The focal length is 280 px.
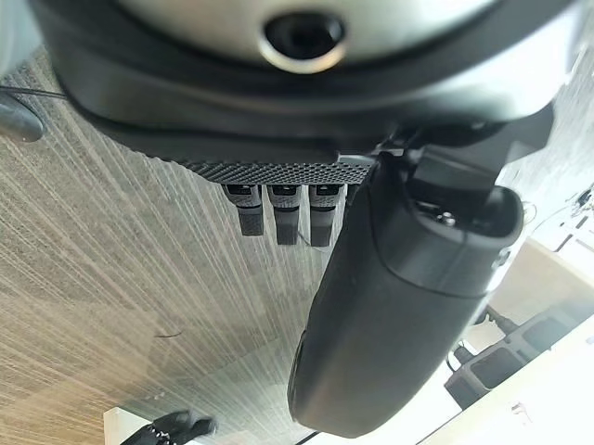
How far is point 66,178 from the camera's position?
1.831 ft

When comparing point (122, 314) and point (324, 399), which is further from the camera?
point (122, 314)

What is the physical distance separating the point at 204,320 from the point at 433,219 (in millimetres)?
1055

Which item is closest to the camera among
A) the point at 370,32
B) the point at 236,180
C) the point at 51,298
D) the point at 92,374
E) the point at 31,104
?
the point at 370,32

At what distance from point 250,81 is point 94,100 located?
0.097ft

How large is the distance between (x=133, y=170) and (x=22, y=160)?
0.577ft

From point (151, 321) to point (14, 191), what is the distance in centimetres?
50.4

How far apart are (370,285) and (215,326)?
3.567ft

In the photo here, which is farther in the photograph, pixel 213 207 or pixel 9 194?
pixel 213 207

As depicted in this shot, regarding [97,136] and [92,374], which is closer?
[97,136]

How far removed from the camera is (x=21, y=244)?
58.5 centimetres

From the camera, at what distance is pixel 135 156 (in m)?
0.59

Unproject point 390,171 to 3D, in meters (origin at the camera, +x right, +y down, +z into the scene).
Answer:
(0.017, -0.013, 0.059)

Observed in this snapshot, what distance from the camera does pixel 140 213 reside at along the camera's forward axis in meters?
0.66

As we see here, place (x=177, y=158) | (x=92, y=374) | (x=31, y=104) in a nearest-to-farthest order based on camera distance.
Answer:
(x=177, y=158)
(x=31, y=104)
(x=92, y=374)

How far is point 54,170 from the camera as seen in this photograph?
543mm

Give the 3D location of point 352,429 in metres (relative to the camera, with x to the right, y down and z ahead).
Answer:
(0.013, 0.062, 0.089)

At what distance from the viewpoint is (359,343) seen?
0.232 ft

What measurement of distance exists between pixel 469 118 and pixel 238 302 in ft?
3.42

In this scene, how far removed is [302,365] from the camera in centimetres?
8.8

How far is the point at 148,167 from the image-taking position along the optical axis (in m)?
0.61

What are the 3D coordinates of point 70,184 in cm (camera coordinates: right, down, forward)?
(-48.6, -9.7, 56.8)

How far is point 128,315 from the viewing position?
32.52 inches
